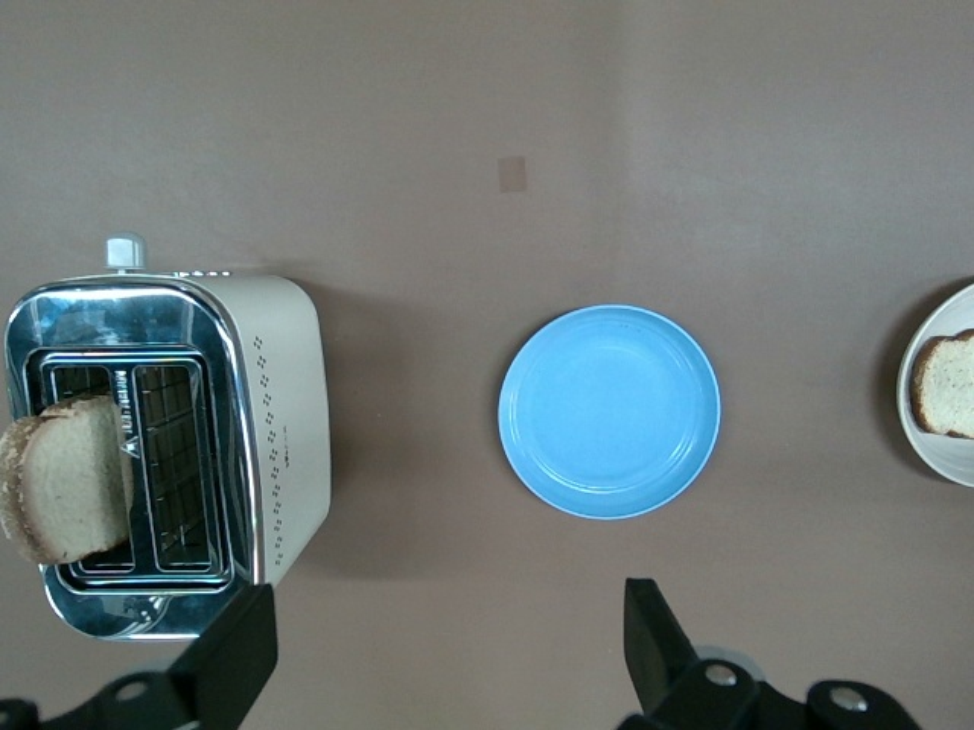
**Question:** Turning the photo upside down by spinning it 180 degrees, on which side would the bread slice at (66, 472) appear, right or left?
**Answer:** Right

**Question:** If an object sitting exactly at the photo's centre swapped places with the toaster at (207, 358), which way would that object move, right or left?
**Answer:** Left

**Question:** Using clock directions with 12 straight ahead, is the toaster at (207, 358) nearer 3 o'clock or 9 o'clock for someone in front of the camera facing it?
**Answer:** 3 o'clock

